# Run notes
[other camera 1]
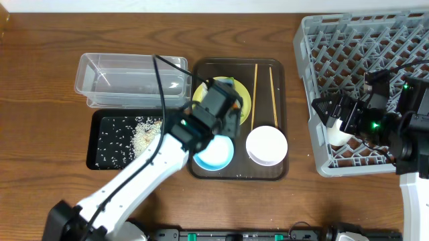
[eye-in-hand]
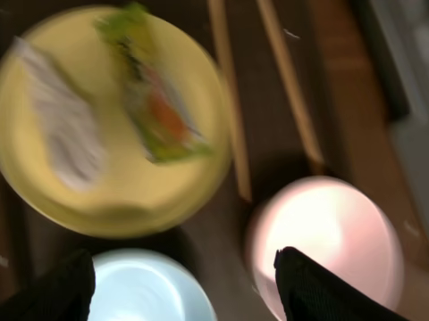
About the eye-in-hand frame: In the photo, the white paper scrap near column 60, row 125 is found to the left of the gripper.
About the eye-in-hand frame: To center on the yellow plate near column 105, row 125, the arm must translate left.
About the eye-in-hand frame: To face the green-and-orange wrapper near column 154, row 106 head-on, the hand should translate 2.4 cm to the left and 0.6 cm up.
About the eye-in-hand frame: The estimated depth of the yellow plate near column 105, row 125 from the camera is 24.1 cm.
